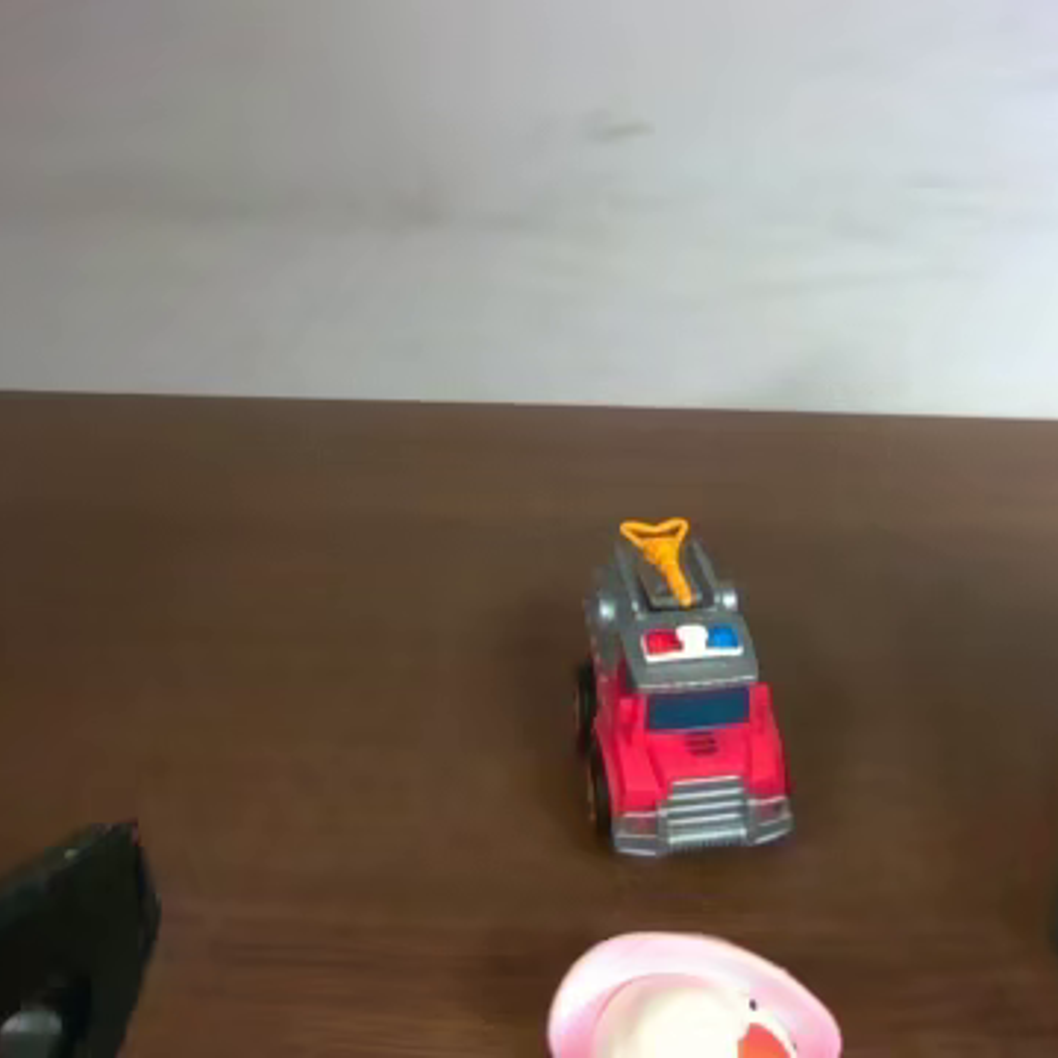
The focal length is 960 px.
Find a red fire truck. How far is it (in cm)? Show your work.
Pixel: (677, 724)
Edge pixels: (645, 524), (697, 849)
Apparent size = sqrt((697 - 645)^2 + (849 - 524)^2) = 329 px
True size: about 11.2 cm
Distance = focal length * true size / apparent size = 960 * 11.2 / 329 = 32.7 cm
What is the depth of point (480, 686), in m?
0.38
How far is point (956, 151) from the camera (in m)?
0.54
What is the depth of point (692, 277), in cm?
58.2
